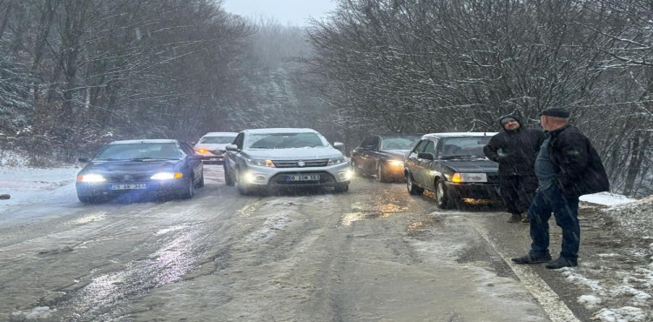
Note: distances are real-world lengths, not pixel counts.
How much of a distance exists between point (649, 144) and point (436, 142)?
11.2m

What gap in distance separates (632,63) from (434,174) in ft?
14.1

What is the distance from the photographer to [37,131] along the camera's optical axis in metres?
23.4

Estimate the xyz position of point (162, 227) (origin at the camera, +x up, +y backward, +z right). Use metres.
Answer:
(-0.90, -8.83, -2.23)

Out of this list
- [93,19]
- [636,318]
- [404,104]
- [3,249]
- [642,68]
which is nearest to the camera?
[636,318]

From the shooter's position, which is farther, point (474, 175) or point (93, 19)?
point (93, 19)

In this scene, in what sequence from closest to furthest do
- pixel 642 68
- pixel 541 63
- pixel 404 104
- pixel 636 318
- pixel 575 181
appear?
pixel 636 318 → pixel 575 181 → pixel 642 68 → pixel 541 63 → pixel 404 104

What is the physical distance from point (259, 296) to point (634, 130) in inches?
628

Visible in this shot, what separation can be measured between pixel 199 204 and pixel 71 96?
58.0 ft

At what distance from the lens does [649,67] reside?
1205 centimetres

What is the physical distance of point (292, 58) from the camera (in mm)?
34469

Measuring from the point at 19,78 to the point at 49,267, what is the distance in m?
25.5

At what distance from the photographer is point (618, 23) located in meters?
14.5

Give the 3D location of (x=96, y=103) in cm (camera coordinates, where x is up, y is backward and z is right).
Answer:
(279, -3136, -1111)

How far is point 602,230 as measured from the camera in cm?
823

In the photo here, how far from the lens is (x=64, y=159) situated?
23.5m

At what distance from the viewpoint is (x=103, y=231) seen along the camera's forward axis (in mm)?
8531

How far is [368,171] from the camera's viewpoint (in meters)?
18.8

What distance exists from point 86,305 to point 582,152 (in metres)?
4.26

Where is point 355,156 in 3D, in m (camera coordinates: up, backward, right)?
(0.15, -20.55, 0.92)

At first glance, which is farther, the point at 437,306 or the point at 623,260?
the point at 623,260

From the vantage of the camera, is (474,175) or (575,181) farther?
(474,175)

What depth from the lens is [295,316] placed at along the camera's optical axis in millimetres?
4512
